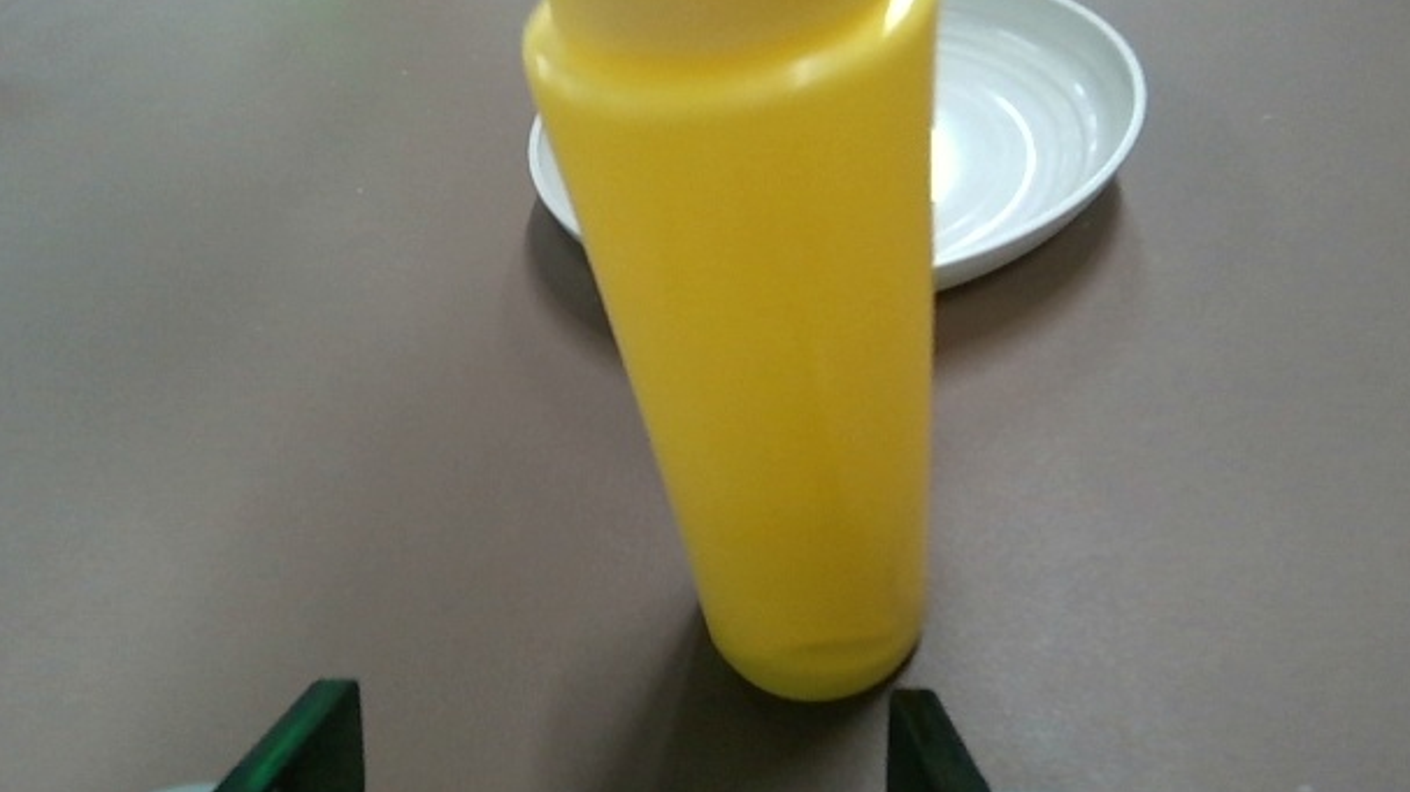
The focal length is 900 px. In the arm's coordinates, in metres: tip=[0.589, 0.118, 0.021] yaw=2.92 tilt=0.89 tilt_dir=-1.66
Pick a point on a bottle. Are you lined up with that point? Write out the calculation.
Bottle: pixel (760, 284)
Where the gripper would land if lowered vertically: (658, 753)
Gap right in the image ~ 0.034 m
Gap up in the image ~ 0.010 m
Image right, in the arm's axes = (cos(yaw), sin(yaw)) = (cos(2.92), sin(2.92)) = (-0.976, 0.220)
Image up, in the arm's axes = (-sin(yaw), cos(yaw)) = (-0.220, -0.976)
Move = gap right * image right + gap up * image up = 0.034 * (-0.976, 0.220) + 0.010 * (-0.220, -0.976) = (-0.035, -0.002) m
New position = tip + move = (0.589, 0.118) + (-0.035, -0.002) = (0.554, 0.116) m
Distance to move = sqrt((-0.035)**2 + (-0.002)**2) = 0.035 m
Lined up (within 0.02 m)? 0.035 >= 0.02, so no
